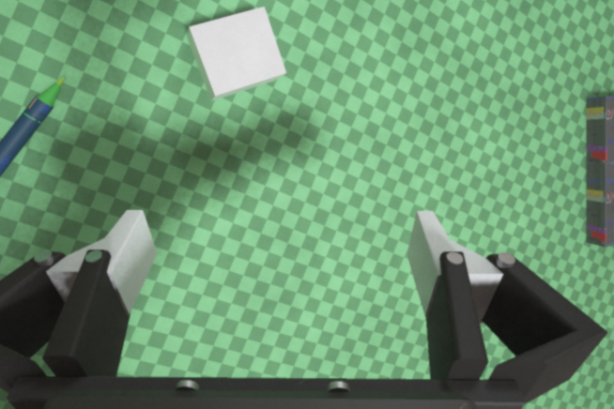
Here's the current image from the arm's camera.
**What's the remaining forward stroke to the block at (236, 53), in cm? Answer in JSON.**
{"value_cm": 14.9}

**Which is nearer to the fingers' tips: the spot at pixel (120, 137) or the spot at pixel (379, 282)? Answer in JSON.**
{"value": "spot at pixel (120, 137)"}

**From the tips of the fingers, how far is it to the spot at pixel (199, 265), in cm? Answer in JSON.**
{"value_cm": 17.2}

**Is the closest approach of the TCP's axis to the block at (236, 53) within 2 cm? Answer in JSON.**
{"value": false}

